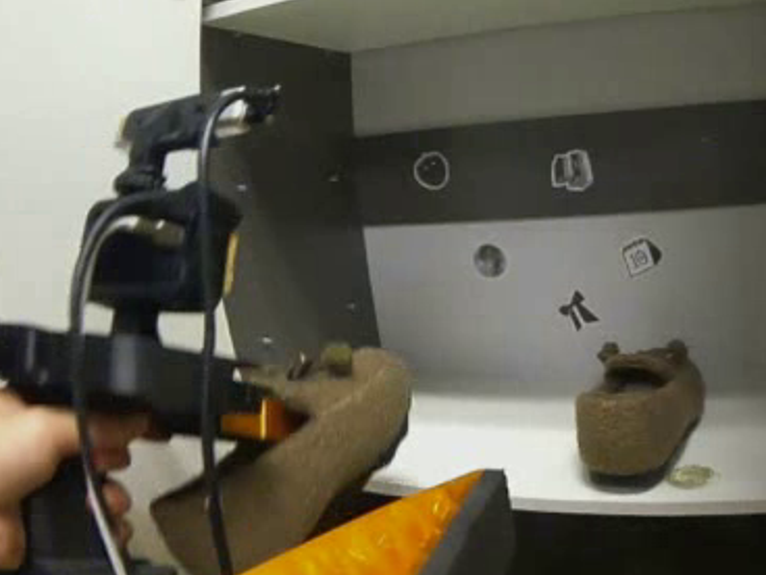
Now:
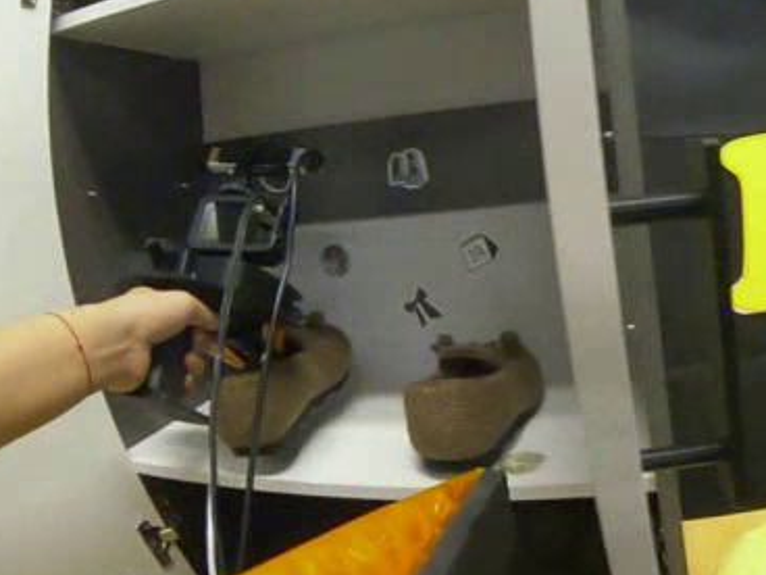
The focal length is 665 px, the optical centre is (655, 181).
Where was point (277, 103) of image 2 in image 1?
[434, 99]
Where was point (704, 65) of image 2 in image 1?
out of view
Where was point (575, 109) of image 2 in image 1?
out of view
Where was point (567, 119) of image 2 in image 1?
out of view
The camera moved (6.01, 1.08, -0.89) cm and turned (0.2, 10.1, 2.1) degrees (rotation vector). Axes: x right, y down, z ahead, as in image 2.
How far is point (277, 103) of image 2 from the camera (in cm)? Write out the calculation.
In image 1: (434, 99)
Lens distortion: too large to triangulate
Depth ≈ 69.3 cm
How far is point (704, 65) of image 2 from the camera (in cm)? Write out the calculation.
In image 1: out of view, so can't triangulate
Depth ≈ 103.8 cm
